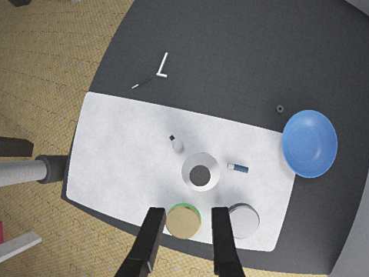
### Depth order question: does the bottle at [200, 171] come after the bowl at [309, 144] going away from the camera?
nope

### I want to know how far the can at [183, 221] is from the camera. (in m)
Maybe 0.419m.

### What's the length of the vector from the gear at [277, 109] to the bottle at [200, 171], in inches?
I get 11.6in.

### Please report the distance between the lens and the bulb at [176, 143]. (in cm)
About 44.2cm from the camera.

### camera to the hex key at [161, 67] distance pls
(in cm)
Depth: 48.0cm.

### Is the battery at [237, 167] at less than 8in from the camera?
nope

